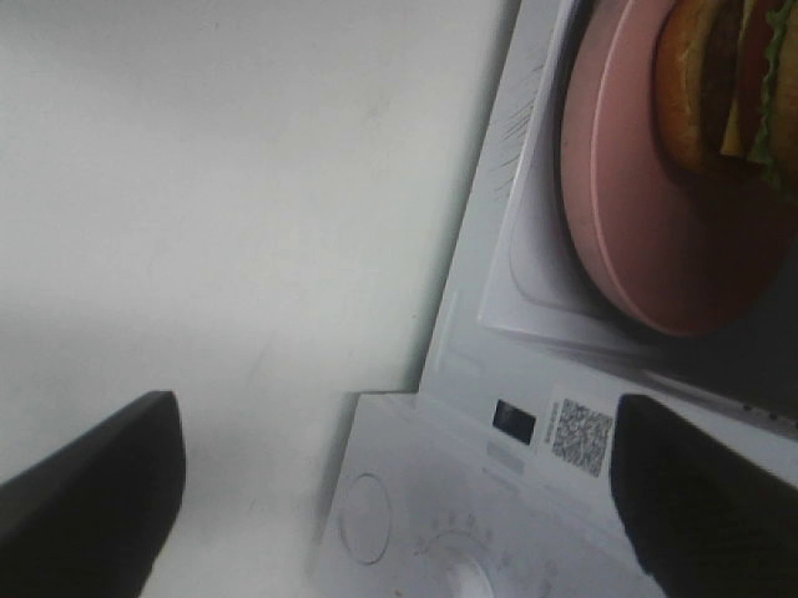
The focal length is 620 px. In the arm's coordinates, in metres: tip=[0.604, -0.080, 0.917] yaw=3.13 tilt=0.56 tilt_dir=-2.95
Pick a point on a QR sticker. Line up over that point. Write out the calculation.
QR sticker: at (580, 435)
Going straight down, the gripper lands at: (180, 263)
Offset right in the picture ≈ 0.089 m
Offset up in the picture ≈ -0.041 m
Picture right, in the arm's axes = (cos(yaw), sin(yaw)) = (cos(3.13), sin(3.13)) = (-1.000, 0.012)
Picture up, in the arm's axes = (-sin(yaw), cos(yaw)) = (-0.012, -1.000)
Move = offset right * picture right + offset up * picture up = 0.089 * (-1.000, 0.012) + (-0.041) * (-0.012, -1.000) = (-0.089, 0.042) m
Target = tip + move = (0.604, -0.080) + (-0.089, 0.042) = (0.515, -0.038) m
Distance to move = sqrt((-0.089)^2 + 0.042^2) = 0.098 m
Already lined up (within 0.02 m)? 0.098 >= 0.02, so no
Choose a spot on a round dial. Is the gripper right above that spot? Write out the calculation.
Round dial: at (364, 518)
Going straight down, the gripper lands at: (180, 263)
Offset right in the picture ≈ 0.060 m
Offset up in the picture ≈ -0.116 m
Picture right, in the arm's axes = (cos(yaw), sin(yaw)) = (cos(3.13), sin(3.13)) = (-1.000, 0.012)
Picture up, in the arm's axes = (-sin(yaw), cos(yaw)) = (-0.012, -1.000)
Move = offset right * picture right + offset up * picture up = 0.060 * (-1.000, 0.012) + (-0.116) * (-0.012, -1.000) = (-0.059, 0.117) m
Target = tip + move = (0.604, -0.080) + (-0.059, 0.117) = (0.545, 0.037) m
Distance to move = sqrt((-0.059)^2 + 0.117^2) = 0.131 m
Lined up (within 0.02 m)? 0.131 >= 0.02, so no
